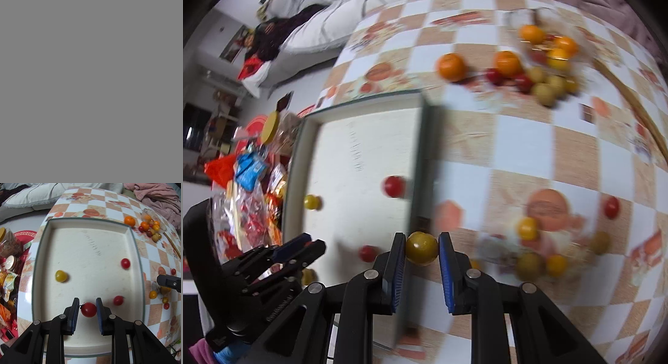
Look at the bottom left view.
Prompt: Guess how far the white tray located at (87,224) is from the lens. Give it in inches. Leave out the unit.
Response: 7.5

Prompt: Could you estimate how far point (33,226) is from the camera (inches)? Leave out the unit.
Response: 32.4

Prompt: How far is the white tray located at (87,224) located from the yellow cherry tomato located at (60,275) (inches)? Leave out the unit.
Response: 5.6

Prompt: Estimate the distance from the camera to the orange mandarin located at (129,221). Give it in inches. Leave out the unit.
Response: 8.1

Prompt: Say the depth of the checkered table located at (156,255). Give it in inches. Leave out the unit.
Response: 8.7

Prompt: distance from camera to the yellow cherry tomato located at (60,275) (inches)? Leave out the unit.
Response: 5.7

